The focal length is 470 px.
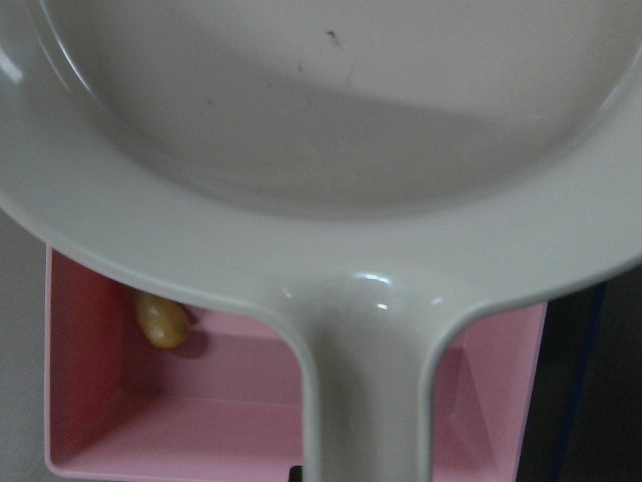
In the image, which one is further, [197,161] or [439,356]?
[197,161]

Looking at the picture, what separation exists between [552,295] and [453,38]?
0.318ft

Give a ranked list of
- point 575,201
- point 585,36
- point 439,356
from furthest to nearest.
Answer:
point 585,36
point 575,201
point 439,356

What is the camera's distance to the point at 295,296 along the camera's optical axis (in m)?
0.122

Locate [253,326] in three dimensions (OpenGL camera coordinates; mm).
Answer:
(-58, -70, -395)

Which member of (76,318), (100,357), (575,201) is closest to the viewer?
(575,201)

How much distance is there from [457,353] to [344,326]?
31.9 centimetres

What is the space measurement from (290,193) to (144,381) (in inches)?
12.09

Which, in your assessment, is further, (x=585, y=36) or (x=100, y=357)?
(x=100, y=357)

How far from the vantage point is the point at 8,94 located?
13.1 centimetres

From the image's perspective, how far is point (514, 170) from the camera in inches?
6.23

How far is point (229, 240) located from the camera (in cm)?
13.4

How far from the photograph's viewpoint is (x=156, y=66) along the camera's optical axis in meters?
0.160

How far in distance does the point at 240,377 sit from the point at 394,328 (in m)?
0.307

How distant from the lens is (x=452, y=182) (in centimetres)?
16.1

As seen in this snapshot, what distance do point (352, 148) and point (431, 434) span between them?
0.096 metres

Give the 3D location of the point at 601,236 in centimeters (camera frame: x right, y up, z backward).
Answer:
(7.4, 0.2, -12.3)

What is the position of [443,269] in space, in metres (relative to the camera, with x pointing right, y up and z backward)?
(0.034, -0.007, -0.128)

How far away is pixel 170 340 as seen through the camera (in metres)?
0.381

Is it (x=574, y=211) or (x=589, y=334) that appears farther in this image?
(x=589, y=334)

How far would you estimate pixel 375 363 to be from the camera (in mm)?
119

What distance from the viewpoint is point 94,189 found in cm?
13.1
